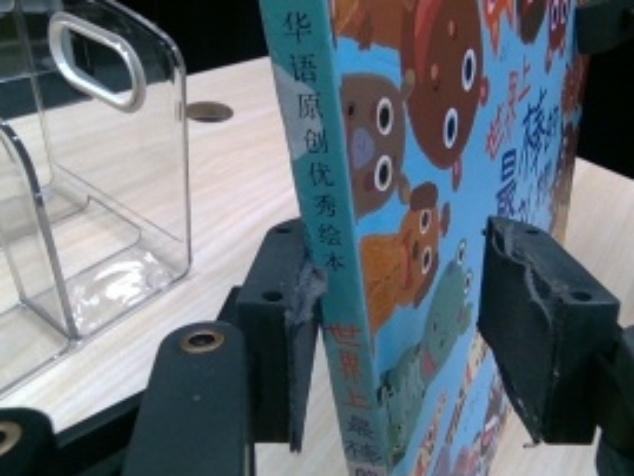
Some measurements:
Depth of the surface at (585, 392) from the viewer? 73 millimetres
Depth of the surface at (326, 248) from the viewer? 83 millimetres
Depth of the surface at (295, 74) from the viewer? 71 millimetres
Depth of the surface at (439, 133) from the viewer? 100 millimetres
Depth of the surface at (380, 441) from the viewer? 98 millimetres
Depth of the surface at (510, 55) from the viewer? 154 millimetres
